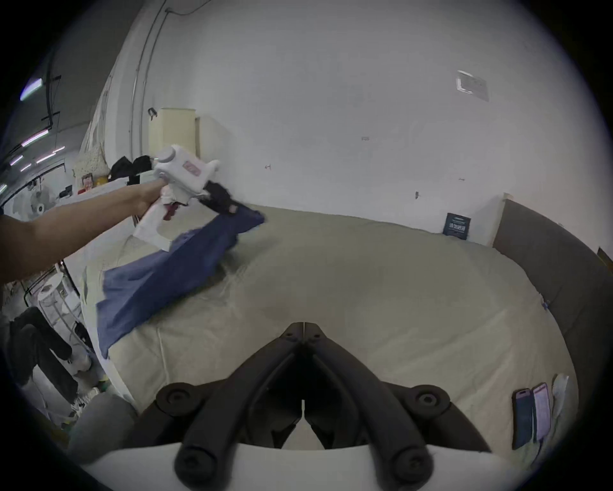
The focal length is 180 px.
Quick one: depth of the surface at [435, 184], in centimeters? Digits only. 82.8
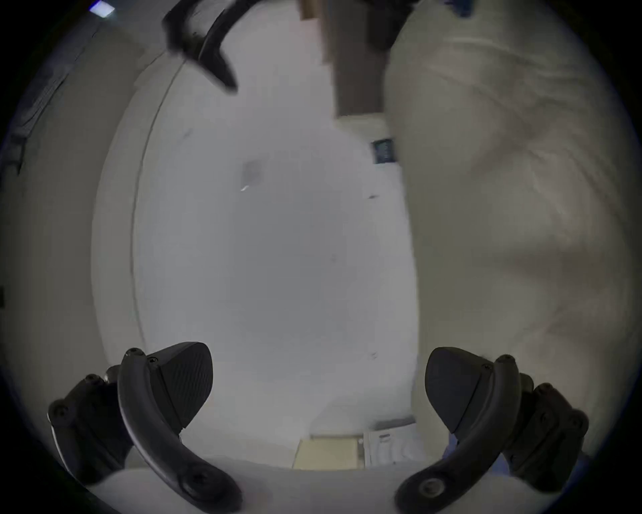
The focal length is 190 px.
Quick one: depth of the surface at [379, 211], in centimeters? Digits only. 107.7
